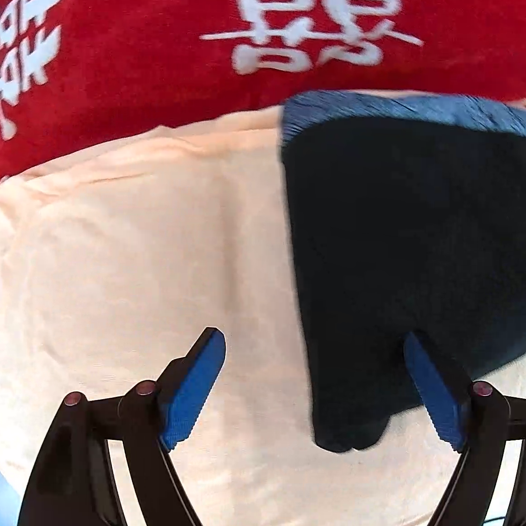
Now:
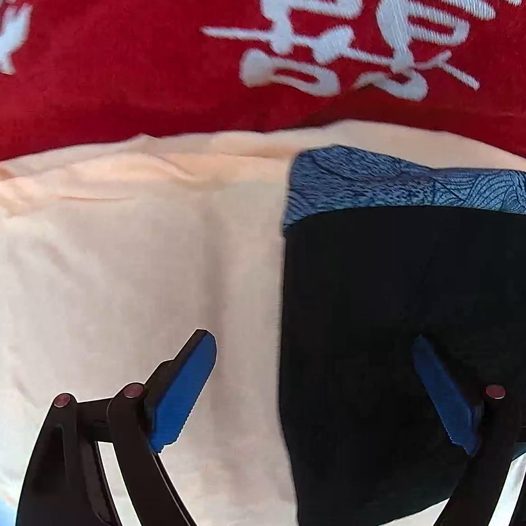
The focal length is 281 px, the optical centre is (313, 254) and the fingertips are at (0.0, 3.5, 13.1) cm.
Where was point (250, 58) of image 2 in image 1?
[239, 52]
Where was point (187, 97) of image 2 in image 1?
[194, 89]
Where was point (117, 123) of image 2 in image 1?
[137, 118]
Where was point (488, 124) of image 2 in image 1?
[445, 76]
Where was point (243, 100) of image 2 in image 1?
[238, 85]
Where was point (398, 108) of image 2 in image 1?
[362, 74]
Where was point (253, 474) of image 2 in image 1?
[271, 406]
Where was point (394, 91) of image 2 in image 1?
[355, 61]
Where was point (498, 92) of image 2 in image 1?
[440, 44]
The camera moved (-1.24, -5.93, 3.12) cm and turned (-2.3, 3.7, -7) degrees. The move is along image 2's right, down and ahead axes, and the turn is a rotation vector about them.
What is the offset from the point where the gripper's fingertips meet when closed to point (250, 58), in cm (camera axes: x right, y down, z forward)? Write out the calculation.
In image 1: (239, 52)
Lens distortion: too large to triangulate
Depth by eye ≈ 13.8 cm
Right of the camera ≈ -3.8 cm
Down from the camera ≈ -12.0 cm
Offset = (right, down, depth) - fingertips = (-3.8, -12.0, 13.8) - (0.0, 3.5, 13.1) = (-3.8, -15.5, 0.7) cm
Would the fingertips close on that exact spot? no
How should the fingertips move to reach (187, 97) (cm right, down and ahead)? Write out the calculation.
In image 1: (194, 89)
Lens distortion: too large to triangulate
Depth by eye ≈ 16.2 cm
Right of the camera ≈ -8.9 cm
Down from the camera ≈ -11.1 cm
Offset = (right, down, depth) - fingertips = (-8.9, -11.1, 16.2) - (0.0, 3.5, 13.1) = (-8.9, -14.6, 3.1) cm
Would the fingertips close on that exact spot? no
